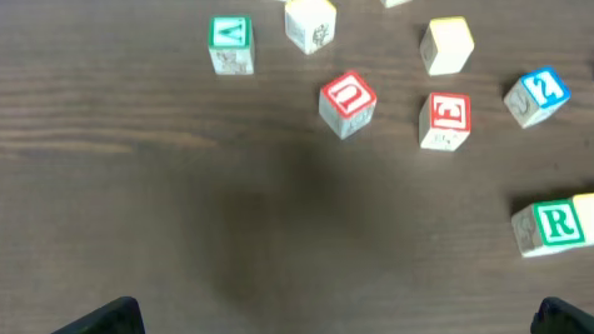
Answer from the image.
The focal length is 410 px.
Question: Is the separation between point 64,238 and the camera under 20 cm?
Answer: No.

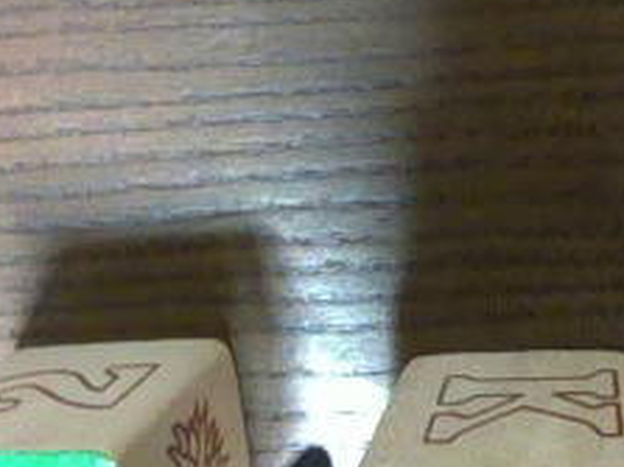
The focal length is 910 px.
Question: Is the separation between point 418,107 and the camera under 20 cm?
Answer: Yes.

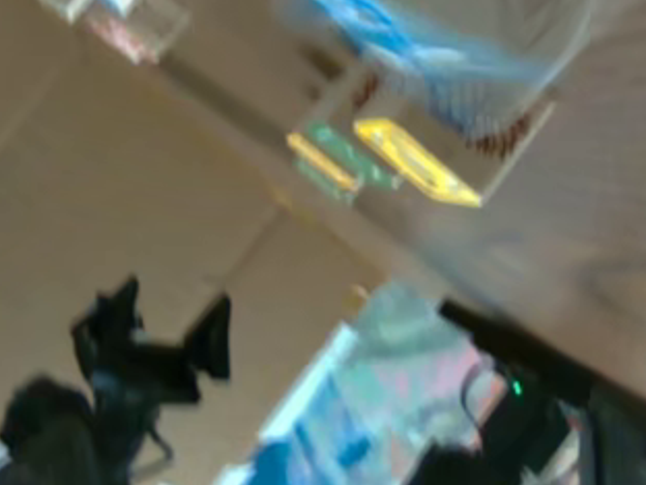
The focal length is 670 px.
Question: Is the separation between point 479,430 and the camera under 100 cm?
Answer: Yes.

